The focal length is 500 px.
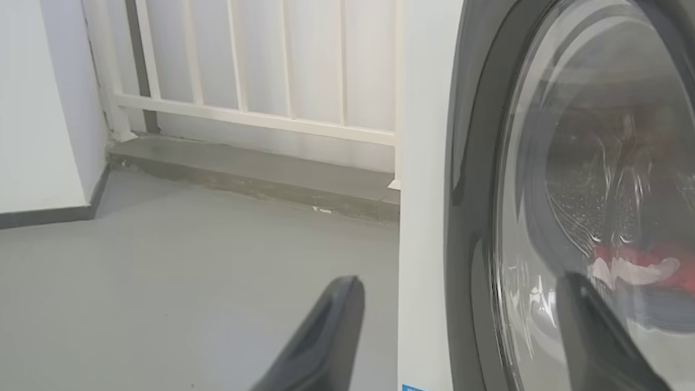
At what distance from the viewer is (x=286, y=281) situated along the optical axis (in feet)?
3.96

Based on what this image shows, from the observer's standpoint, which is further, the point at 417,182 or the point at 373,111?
the point at 373,111

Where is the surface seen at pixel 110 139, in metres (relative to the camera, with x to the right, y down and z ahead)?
(-0.750, -0.177, 1.785)

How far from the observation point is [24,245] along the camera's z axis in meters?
1.50

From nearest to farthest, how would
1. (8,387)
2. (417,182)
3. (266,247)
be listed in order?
(417,182) < (8,387) < (266,247)

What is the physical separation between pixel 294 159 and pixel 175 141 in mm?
445

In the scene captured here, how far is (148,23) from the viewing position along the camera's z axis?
5.181 ft

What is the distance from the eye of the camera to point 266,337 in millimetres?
1025

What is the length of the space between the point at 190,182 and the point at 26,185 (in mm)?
424

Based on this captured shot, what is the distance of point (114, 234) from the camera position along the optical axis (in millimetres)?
1515

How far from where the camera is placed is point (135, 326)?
1.10 meters

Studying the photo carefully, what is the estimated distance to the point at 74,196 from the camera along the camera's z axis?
1.54m

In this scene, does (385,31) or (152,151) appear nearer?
(385,31)

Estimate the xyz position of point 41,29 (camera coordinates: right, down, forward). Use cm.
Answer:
(-73.6, -40.2, 137.2)

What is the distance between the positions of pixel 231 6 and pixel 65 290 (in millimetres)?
798

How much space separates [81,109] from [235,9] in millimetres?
542

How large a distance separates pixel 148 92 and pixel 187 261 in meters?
0.65

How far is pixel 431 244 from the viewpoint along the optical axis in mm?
562

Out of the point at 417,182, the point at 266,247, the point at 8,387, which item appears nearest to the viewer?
the point at 417,182

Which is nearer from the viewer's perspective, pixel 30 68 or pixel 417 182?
pixel 417 182

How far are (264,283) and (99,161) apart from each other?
79.3cm

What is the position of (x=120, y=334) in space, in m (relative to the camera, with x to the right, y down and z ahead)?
(-0.440, 0.276, 1.079)

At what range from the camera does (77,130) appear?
1.55 m
